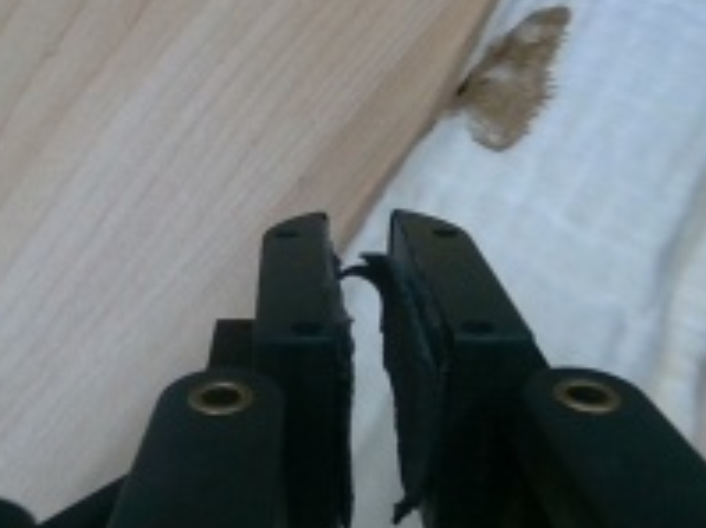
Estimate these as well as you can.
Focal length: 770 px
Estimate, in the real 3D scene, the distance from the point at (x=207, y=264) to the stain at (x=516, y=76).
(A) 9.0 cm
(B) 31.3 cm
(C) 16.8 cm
(A) 9.0 cm

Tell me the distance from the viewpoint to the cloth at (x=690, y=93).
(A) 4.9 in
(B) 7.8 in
(B) 7.8 in

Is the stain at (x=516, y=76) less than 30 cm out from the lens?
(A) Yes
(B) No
(A) Yes

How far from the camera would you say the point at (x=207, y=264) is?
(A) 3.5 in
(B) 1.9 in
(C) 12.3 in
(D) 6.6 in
(D) 6.6 in

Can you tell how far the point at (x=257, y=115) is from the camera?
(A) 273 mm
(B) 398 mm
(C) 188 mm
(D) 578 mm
(C) 188 mm

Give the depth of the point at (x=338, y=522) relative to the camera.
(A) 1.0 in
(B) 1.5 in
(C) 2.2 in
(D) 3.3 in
(D) 3.3 in

